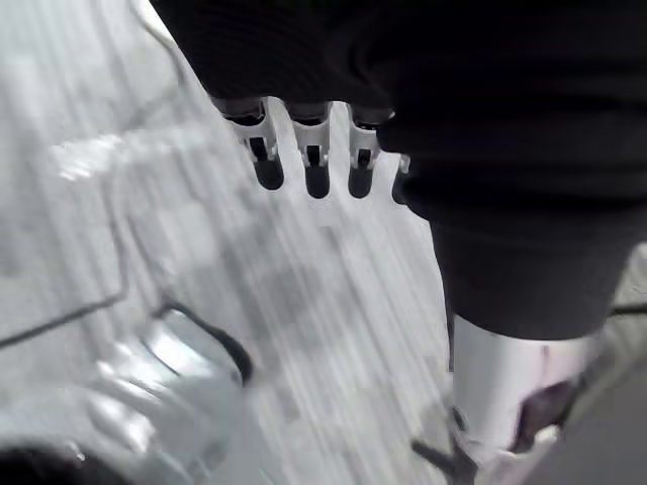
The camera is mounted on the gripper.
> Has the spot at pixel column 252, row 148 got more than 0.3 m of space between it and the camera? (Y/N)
N.
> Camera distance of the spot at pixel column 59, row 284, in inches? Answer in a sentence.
Measured from the camera, the spot at pixel column 59, row 284 is 20.0 in away.
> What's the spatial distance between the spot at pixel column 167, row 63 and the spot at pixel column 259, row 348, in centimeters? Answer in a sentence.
The straight-line distance between the spot at pixel column 167, row 63 and the spot at pixel column 259, row 348 is 61.7 cm.
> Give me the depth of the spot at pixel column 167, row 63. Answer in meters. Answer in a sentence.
The estimated depth of the spot at pixel column 167, row 63 from the camera is 0.642 m.
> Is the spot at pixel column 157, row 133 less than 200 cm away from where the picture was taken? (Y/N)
Y.
